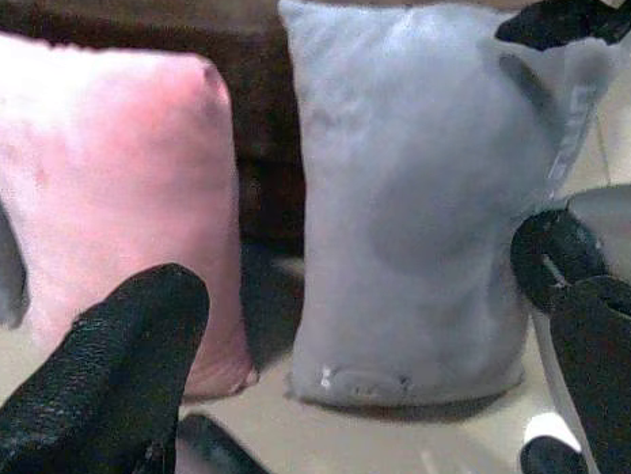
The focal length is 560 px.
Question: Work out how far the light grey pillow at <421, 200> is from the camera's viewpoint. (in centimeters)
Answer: Estimated at 43.3 cm.

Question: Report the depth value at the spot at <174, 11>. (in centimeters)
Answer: The spot at <174, 11> sits about 45.8 cm away.

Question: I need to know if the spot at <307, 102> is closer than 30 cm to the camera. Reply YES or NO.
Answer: NO

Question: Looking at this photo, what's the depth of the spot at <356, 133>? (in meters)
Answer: That's 0.429 m.

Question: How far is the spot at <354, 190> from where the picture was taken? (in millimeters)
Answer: Somewhere near 449 mm.

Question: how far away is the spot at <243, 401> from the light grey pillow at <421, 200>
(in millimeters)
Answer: That's roughly 345 mm.

